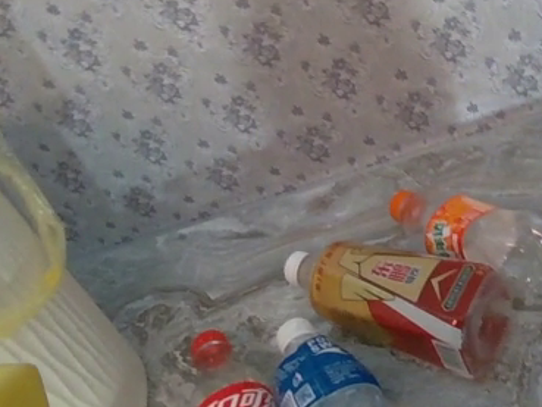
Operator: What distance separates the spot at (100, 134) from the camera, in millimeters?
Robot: 658mm
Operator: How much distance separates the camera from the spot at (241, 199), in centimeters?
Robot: 69.8cm
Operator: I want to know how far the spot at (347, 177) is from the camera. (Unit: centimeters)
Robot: 62.3cm
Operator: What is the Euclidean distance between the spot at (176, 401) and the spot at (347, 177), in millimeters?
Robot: 282mm
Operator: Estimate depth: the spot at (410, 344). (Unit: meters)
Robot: 0.393m
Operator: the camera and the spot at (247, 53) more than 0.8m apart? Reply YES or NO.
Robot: NO
